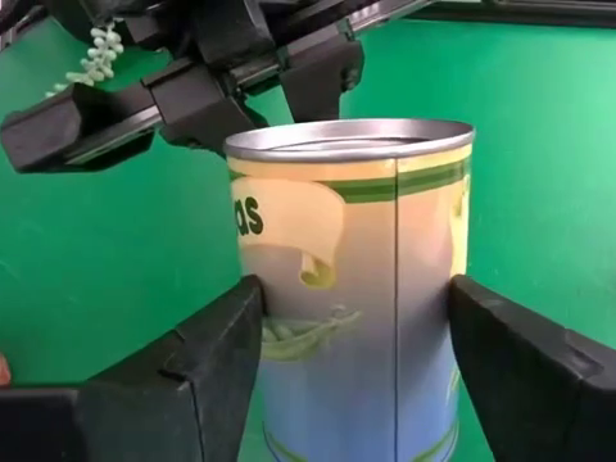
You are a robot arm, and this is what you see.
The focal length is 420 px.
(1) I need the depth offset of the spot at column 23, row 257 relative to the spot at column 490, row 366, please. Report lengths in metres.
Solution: 0.132
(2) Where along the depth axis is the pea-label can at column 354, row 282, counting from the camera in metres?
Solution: 0.088
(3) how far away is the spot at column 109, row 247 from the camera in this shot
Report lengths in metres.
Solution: 0.218
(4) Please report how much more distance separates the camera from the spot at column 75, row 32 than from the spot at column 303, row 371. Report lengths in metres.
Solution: 0.273
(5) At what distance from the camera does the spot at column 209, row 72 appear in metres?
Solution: 0.137
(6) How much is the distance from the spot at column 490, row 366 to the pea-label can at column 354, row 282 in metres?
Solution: 0.032
